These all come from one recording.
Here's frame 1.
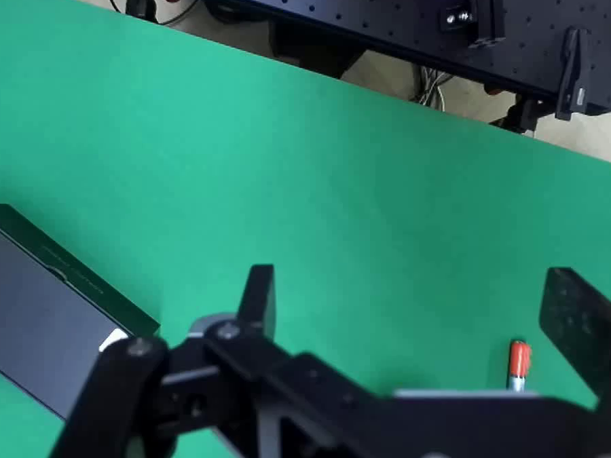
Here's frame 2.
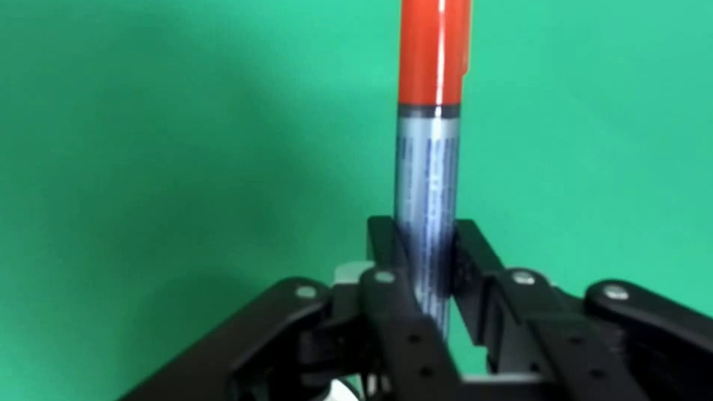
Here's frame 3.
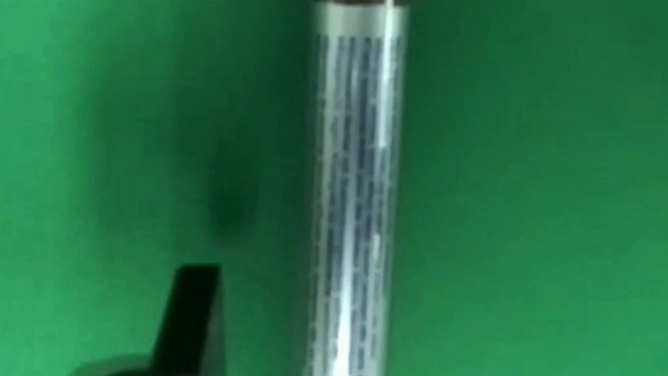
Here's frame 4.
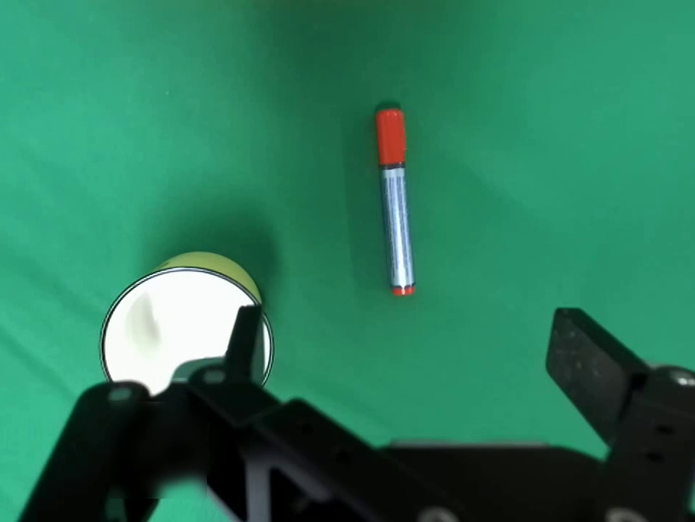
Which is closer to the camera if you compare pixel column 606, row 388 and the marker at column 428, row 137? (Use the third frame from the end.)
pixel column 606, row 388
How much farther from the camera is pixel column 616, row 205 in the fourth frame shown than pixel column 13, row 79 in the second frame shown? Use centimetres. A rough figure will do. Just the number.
10
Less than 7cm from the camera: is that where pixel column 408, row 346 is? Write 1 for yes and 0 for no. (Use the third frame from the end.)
0
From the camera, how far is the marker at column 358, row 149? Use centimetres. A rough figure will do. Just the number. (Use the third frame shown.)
17
